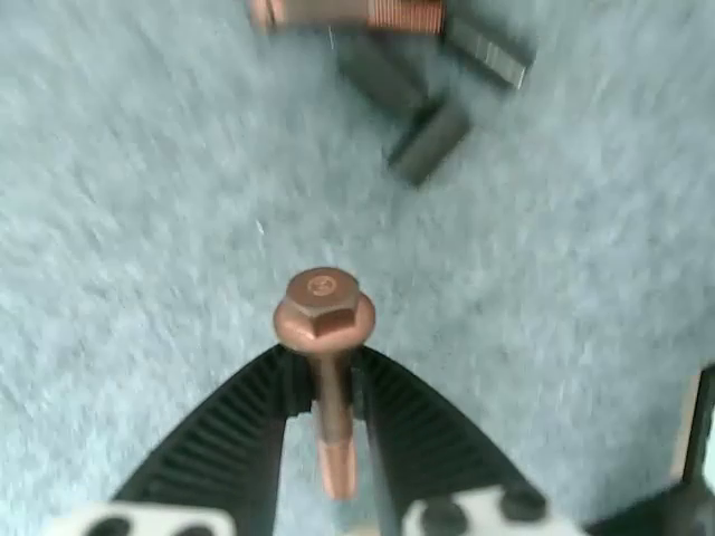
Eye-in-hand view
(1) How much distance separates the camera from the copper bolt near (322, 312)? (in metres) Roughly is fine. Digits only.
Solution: 0.11
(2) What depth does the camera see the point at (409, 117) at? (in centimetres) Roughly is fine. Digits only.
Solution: 21
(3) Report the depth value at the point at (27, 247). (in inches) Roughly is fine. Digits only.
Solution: 9
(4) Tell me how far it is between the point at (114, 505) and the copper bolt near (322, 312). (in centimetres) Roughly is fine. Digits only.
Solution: 5
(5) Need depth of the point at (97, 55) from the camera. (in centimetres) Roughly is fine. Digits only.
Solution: 21
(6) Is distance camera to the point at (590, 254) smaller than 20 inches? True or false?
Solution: true
